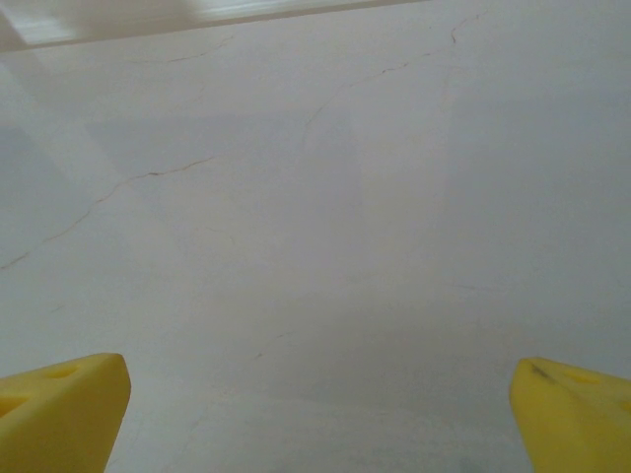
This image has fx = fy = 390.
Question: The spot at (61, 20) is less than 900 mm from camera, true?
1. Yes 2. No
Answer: 1

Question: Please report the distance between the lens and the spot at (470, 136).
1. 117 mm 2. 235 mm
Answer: 2

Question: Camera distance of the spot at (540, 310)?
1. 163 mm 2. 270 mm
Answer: 1

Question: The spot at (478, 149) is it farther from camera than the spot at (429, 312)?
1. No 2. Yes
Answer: 2

